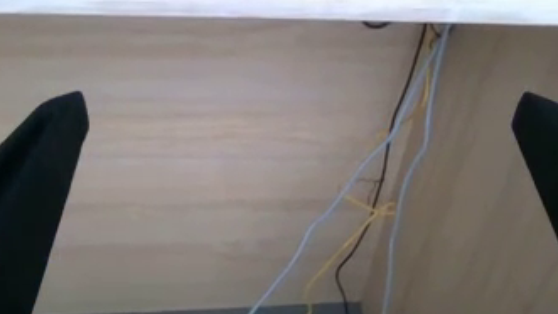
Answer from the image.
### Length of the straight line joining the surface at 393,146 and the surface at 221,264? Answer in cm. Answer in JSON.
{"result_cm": 41.8}

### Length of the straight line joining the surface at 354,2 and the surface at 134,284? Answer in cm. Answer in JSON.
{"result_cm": 96.3}

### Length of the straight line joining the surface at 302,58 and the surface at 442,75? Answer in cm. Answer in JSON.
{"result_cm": 20.8}

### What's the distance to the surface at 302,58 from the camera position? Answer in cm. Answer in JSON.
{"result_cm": 80.4}

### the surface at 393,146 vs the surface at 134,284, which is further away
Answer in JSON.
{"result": "surface at 134,284"}

